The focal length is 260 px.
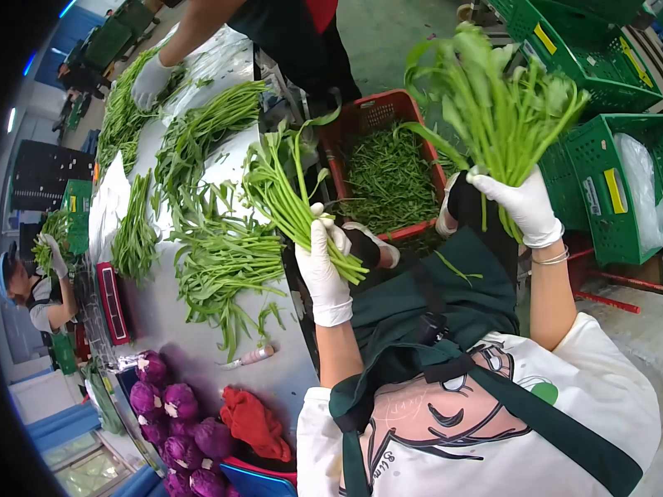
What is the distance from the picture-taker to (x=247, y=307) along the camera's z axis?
49.9cm

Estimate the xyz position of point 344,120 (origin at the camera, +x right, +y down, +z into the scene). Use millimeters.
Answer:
(42, -580, 1057)

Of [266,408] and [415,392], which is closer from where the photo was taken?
[415,392]

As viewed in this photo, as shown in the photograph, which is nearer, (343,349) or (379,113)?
(343,349)

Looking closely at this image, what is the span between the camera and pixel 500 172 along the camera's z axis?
8.86 inches

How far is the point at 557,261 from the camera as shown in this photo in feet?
0.718

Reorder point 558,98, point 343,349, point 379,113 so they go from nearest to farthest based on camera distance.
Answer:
point 558,98, point 343,349, point 379,113

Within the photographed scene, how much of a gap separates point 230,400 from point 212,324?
18.3 cm

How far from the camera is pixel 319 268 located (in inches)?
11.75

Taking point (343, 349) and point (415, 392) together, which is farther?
point (343, 349)

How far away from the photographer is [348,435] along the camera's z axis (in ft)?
0.762

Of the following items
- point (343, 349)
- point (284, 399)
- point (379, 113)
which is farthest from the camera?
point (379, 113)

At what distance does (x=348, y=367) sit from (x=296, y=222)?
21.4 centimetres

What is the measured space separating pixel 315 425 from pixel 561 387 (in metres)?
0.300

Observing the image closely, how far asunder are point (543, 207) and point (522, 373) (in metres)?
0.179

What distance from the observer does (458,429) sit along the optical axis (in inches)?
6.54

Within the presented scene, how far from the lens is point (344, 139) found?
3.622ft

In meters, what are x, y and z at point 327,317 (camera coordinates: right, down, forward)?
(-0.006, 0.086, 0.313)

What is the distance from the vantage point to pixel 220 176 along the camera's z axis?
0.498 m

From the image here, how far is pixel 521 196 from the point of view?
0.209m

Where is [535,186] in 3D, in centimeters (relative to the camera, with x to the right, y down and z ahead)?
(21.4, -6.9, 20.2)

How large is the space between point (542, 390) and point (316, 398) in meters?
0.301

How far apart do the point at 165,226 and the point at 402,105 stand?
1.080 metres
